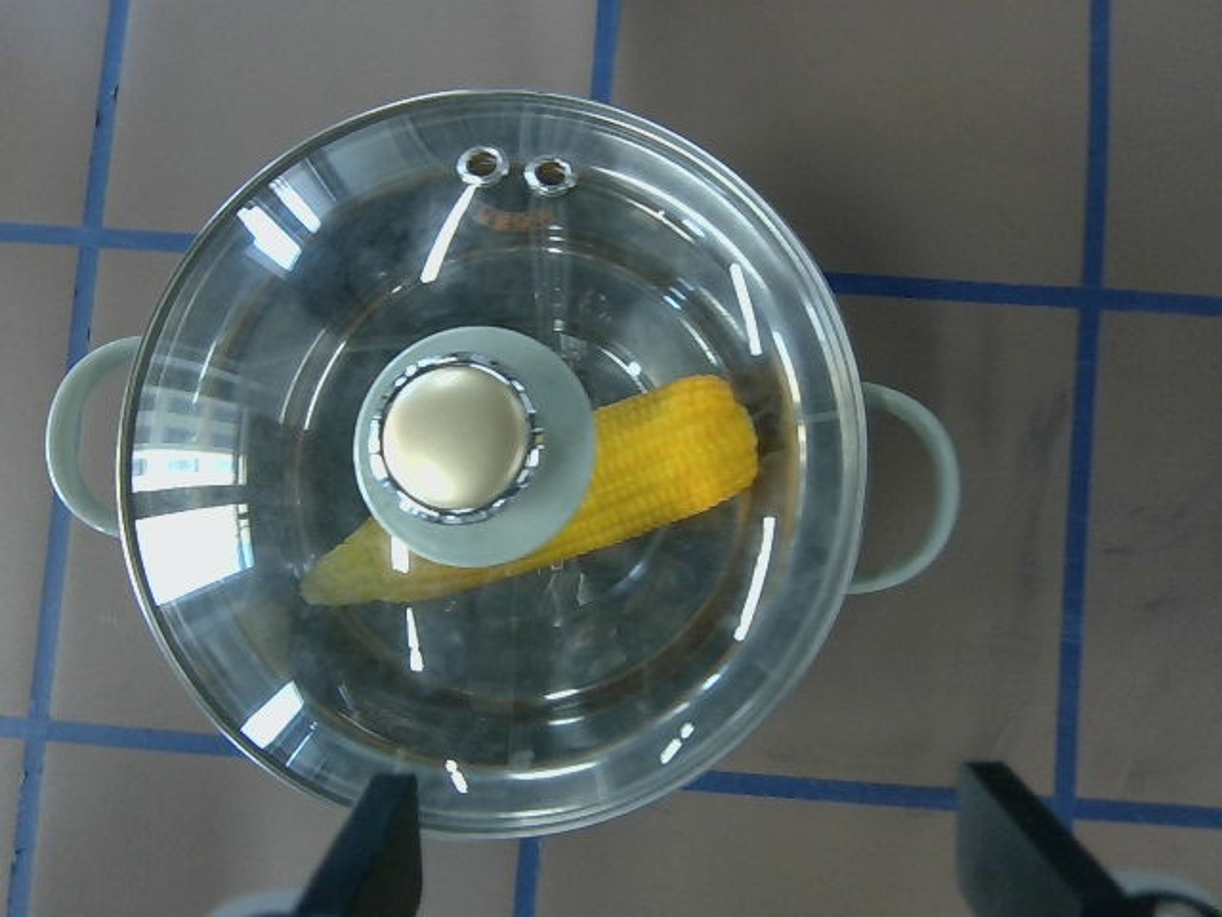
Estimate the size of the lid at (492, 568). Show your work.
Real size ≈ 23.8 cm
Edge pixels: (492, 92), (492, 835)
Size in the image = 835 − 92 = 743 px
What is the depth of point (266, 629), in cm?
30.3
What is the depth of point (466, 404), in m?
0.225
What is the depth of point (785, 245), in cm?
28.4
